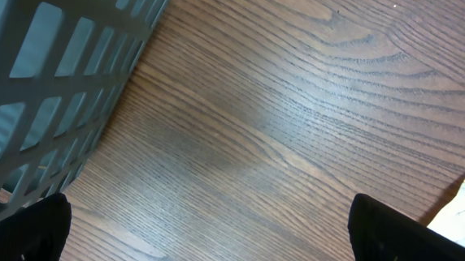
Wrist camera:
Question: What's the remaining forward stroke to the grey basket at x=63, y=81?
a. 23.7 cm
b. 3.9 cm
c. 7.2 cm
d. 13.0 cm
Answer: b

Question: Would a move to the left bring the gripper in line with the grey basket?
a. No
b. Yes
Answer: b

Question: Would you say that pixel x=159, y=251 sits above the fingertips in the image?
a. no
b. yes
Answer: a

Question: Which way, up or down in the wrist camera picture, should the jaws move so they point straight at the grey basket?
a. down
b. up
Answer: b

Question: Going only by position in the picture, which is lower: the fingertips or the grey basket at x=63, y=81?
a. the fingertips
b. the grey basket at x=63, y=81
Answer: a

